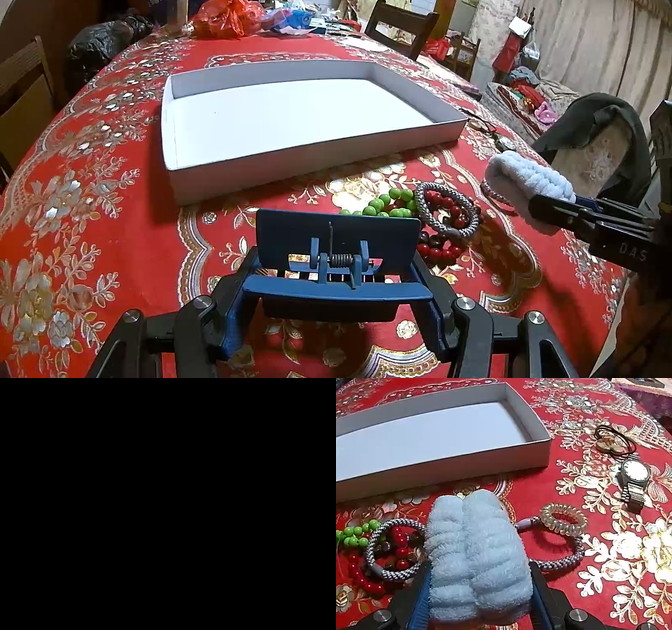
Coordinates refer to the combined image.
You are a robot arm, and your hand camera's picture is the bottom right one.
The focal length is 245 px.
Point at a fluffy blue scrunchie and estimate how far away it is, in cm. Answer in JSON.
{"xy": [479, 563], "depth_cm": 10.3}
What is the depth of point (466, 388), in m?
0.381
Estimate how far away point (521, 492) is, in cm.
23.4
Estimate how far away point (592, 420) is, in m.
0.327
